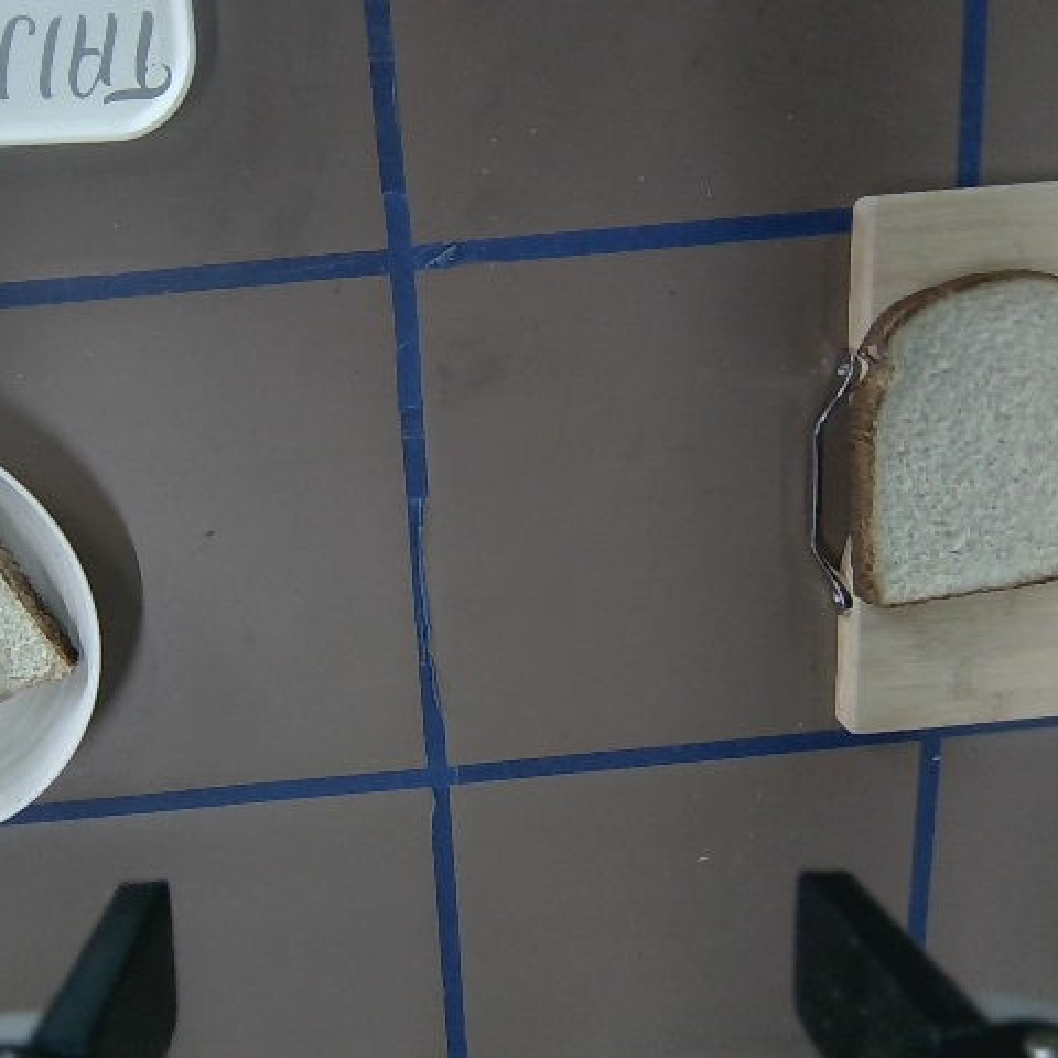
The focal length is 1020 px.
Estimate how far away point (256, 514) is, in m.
0.449
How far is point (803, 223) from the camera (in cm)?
42.4
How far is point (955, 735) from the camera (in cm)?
49.1
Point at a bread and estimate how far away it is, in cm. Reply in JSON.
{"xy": [977, 397], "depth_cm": 42.0}
